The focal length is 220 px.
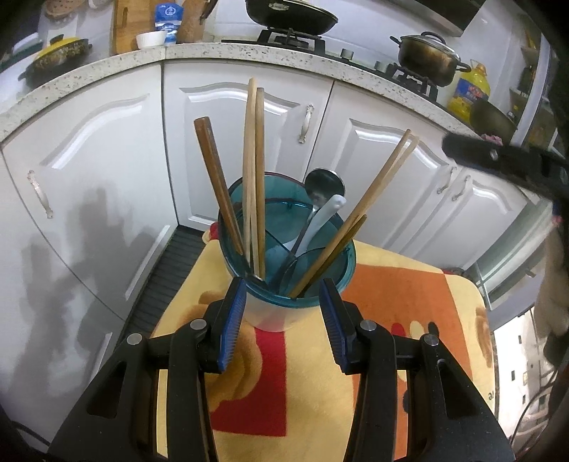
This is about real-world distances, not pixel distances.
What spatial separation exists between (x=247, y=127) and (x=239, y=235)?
90mm

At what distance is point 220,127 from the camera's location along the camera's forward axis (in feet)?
1.747

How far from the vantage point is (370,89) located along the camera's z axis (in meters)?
0.377

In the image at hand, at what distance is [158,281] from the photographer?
0.724 meters

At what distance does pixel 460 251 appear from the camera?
69.2 cm

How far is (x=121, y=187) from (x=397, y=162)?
587 millimetres

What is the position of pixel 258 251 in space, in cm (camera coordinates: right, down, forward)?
(-2.3, 1.8, 21.3)

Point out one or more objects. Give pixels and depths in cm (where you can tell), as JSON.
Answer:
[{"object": "teal utensil holder", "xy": [285, 274]}, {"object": "dark wooden stick", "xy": [213, 178], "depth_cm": 14.1}, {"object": "white spoon", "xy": [329, 213], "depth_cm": 20.4}, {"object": "metal spoon", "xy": [325, 183], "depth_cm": 19.5}]

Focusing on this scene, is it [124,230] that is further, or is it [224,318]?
[124,230]

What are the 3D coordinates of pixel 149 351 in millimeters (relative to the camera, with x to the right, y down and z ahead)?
(-52, 47, 65)

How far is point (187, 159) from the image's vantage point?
62.7 cm

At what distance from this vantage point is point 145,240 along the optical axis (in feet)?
2.097

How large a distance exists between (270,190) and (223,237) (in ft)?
0.254

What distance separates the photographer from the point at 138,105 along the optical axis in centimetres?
39.0

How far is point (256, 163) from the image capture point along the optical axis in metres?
0.182

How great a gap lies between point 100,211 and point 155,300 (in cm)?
41.3

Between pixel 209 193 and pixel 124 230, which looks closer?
pixel 124 230

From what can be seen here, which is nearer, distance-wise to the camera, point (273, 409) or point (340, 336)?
point (340, 336)
